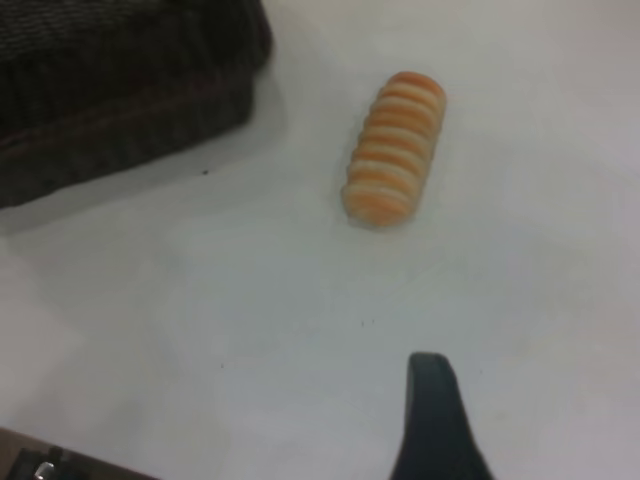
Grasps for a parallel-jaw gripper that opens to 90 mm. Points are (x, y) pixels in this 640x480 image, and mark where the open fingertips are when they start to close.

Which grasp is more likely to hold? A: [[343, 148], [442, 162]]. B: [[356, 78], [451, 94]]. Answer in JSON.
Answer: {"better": "A", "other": "slips"}

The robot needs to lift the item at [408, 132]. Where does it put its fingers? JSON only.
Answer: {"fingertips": [[344, 143], [442, 169]]}

